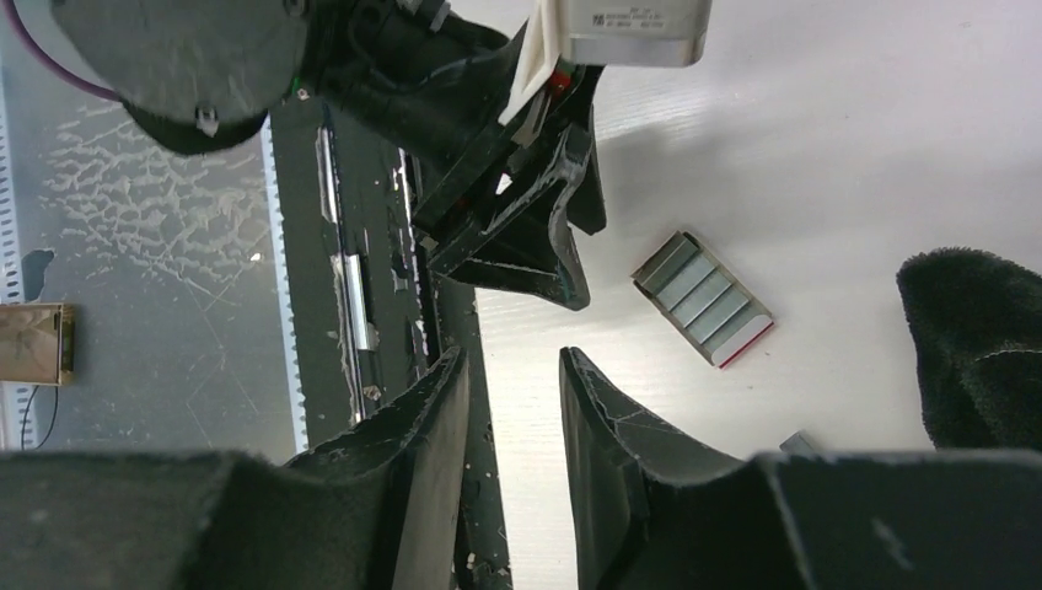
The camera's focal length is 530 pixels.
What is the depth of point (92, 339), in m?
0.495
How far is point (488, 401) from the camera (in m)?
0.356
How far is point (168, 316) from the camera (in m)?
0.458
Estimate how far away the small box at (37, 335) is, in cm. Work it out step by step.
True size ≈ 7.7 cm
Endpoints: (37, 304), (37, 384)
Size in pixels = 384 − 304 = 80 px
Distance from the camera = focal length × true size ÷ size in pixels = 530 × 7.7 ÷ 80 = 51.0 cm
